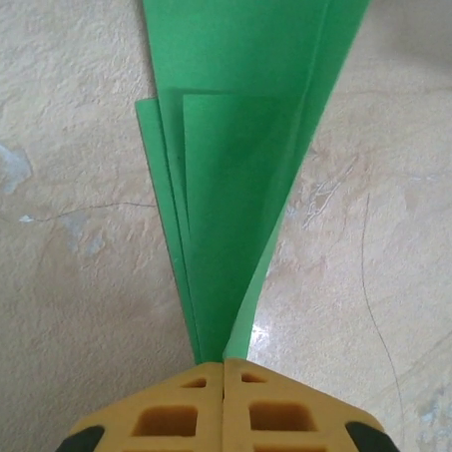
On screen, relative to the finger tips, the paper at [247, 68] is higher.
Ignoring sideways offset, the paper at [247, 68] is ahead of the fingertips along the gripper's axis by 4.5 centimeters.
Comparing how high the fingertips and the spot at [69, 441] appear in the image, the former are higher.
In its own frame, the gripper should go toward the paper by 0.7 centimeters to the right and 6.7 centimeters up.
